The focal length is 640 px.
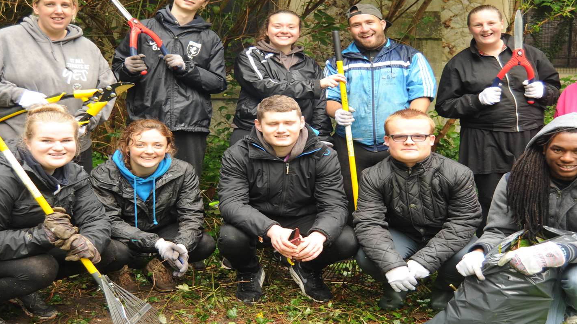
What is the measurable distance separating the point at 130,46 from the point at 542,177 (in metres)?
2.59

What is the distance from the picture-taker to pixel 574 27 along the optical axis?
7356mm

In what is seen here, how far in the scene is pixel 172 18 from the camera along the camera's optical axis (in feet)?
13.8

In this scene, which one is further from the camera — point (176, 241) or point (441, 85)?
point (441, 85)

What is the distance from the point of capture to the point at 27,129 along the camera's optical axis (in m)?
3.18

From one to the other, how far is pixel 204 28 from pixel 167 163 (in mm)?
1057

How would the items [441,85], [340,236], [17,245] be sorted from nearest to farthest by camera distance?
[17,245] → [340,236] → [441,85]

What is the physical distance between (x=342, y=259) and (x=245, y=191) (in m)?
0.69

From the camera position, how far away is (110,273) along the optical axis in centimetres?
396

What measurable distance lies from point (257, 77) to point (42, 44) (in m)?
1.30

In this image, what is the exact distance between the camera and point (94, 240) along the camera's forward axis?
10.9 ft

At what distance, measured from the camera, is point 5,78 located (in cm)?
360

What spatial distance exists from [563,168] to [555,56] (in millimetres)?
4801

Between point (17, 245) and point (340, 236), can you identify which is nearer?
point (17, 245)

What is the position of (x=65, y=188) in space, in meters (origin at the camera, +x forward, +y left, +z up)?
(3.30, 1.15, -0.14)

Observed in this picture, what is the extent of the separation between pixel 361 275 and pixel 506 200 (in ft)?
3.98

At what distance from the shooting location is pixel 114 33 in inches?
220

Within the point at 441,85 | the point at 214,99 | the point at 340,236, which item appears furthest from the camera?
the point at 214,99

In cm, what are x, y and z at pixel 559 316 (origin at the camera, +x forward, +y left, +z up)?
(316, -135, -77)

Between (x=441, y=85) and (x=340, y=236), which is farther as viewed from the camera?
(x=441, y=85)

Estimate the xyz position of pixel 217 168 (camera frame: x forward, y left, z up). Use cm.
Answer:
(545, 61, -5)

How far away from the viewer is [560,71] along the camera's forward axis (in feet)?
24.1

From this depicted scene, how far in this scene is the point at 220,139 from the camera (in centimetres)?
583
